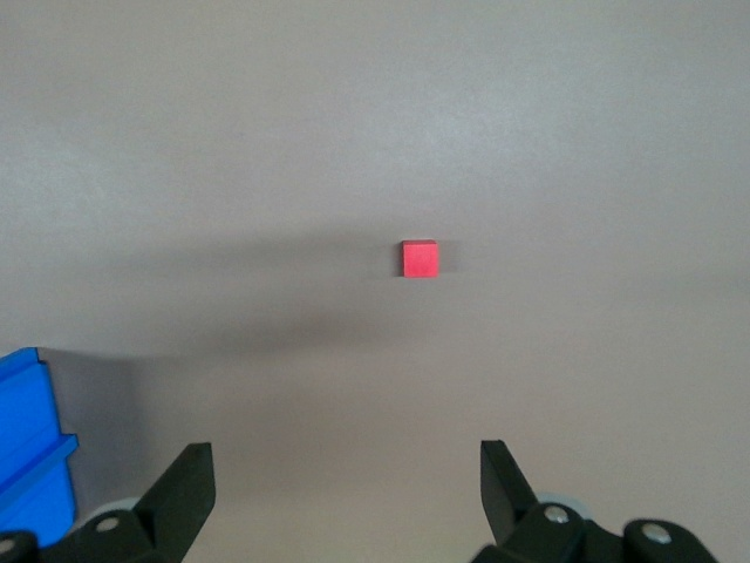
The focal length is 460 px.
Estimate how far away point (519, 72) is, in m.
0.46
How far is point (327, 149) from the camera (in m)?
0.48
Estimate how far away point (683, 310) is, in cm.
51.4
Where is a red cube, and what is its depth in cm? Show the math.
Location: (417, 258)
Edges: (402, 259), (438, 259)
Apparent size = 438 − 402 = 36 px
Actual size ≈ 3.8 cm
Distance = focal length × actual size ÷ apparent size = 460 × 3.8 ÷ 36 = 48.6 cm
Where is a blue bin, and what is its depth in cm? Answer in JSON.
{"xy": [29, 456], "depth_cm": 50.8}
